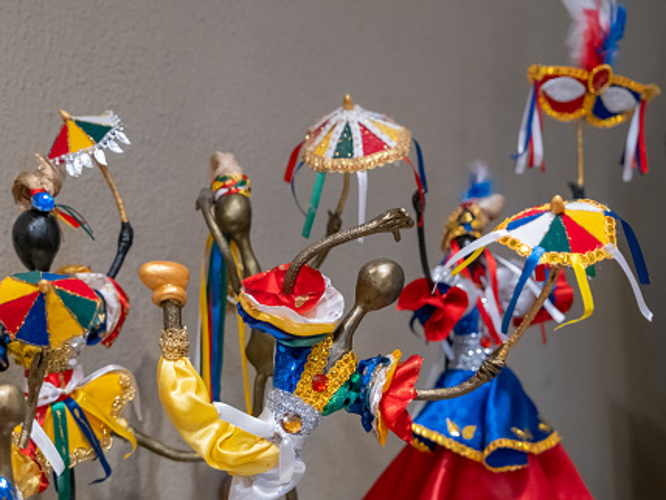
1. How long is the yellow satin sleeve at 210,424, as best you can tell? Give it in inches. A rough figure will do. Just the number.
3
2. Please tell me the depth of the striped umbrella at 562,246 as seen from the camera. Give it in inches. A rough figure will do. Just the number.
34
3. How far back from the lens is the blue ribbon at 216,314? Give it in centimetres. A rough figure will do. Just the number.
99
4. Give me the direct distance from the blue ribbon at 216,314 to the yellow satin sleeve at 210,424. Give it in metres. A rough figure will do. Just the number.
0.16
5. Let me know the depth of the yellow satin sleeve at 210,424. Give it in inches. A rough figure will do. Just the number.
33
